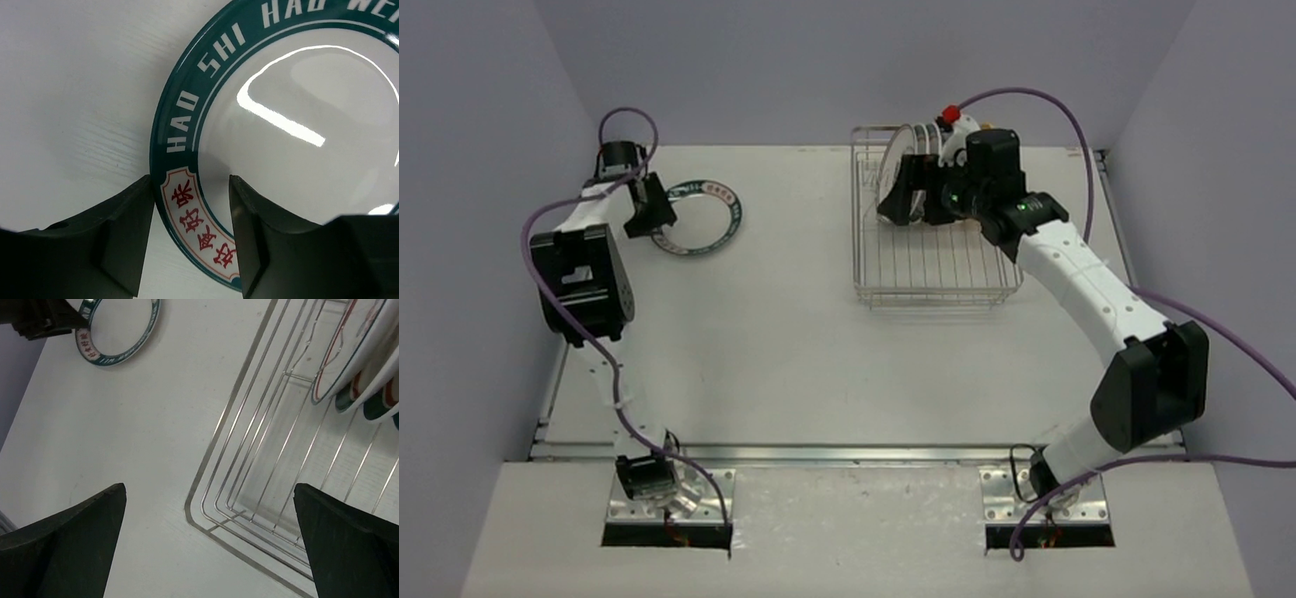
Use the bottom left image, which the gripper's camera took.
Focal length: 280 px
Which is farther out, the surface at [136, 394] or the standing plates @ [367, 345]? the surface at [136, 394]
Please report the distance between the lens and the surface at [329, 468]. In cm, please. That's 34.0cm.
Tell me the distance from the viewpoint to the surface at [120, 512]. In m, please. 0.143m.
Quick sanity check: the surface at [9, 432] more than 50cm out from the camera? Yes
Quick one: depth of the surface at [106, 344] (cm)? I'd estimate 53.4cm.
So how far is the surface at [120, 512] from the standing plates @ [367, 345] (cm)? Around 20.2cm, point to point.
